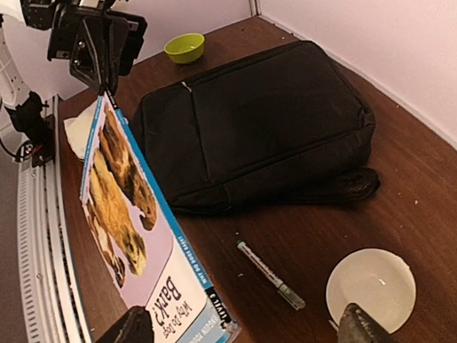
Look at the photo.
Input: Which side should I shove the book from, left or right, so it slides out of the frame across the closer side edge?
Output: Right
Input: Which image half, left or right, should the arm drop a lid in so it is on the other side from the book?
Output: Right
